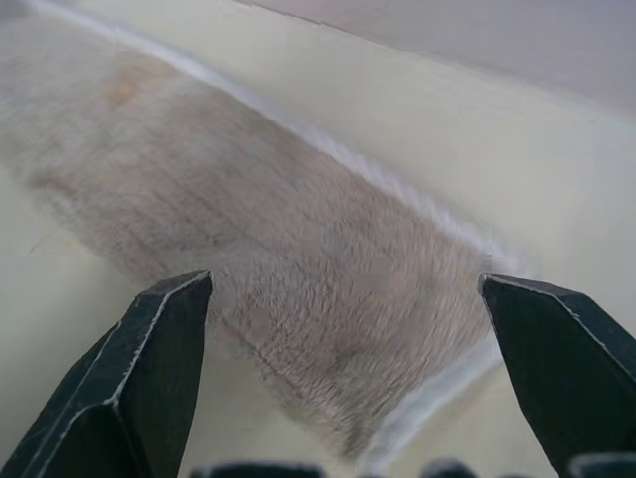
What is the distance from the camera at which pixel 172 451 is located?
7.0 cm

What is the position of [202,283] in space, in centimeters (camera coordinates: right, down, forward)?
(-2.7, 1.0, 9.8)

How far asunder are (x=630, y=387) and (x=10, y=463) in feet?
0.27

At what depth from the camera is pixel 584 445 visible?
6.8cm

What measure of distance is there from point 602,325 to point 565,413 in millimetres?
17

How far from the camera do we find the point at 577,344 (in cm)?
6.9

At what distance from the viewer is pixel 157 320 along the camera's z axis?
0.07 meters

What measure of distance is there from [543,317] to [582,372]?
0.01 metres

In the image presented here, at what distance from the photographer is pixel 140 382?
0.06 metres

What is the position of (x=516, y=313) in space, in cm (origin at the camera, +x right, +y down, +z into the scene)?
(4.2, 1.6, 8.8)

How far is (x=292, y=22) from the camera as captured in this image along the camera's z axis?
28.0 cm

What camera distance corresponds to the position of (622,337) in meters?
0.07

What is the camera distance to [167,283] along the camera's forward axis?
0.287ft

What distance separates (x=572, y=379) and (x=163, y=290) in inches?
2.92

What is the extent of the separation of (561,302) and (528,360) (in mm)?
16

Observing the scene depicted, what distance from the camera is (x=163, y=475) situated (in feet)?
0.21

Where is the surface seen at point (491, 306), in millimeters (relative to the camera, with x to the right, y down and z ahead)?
(41, 16, 100)

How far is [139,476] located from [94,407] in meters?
0.01
